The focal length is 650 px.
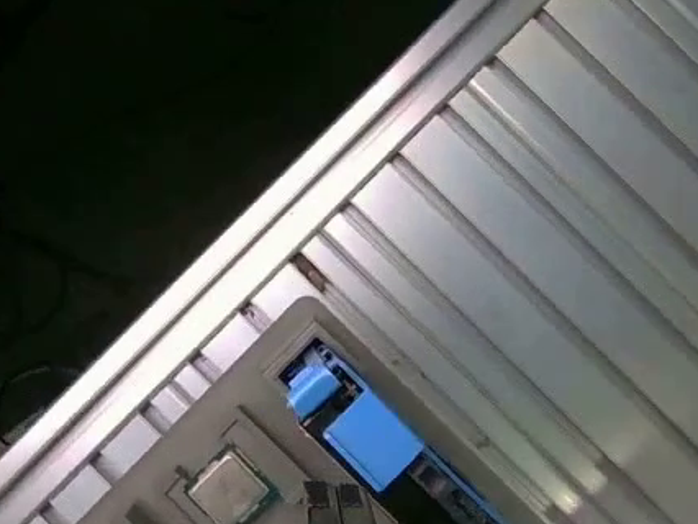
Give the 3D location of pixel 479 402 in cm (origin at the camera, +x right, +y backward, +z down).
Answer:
(7.2, -37.0, 7.8)

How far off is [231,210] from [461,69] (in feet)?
2.794

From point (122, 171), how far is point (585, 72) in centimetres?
96.0

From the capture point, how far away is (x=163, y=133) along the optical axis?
117.4cm

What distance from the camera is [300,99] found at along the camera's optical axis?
120.0 cm

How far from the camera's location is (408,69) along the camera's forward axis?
0.372 m

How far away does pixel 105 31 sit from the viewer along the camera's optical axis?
1.167m

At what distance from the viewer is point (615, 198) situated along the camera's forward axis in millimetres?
381

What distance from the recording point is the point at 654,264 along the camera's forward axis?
0.381m

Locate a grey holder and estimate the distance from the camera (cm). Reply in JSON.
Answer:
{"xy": [248, 400], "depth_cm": 34.9}

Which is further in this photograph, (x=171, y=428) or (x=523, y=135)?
(x=523, y=135)

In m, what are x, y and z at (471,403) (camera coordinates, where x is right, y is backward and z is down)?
(0.068, -0.369, 0.079)

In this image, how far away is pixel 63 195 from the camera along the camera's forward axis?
3.789ft

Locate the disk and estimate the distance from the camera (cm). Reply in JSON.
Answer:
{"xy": [372, 439], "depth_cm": 20.4}

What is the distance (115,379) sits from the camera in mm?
352

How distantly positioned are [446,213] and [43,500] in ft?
0.910

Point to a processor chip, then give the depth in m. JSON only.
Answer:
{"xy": [228, 490], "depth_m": 0.334}

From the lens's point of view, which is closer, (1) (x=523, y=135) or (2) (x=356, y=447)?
(2) (x=356, y=447)

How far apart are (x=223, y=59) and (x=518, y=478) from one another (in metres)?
1.013

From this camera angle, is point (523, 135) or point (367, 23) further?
point (367, 23)
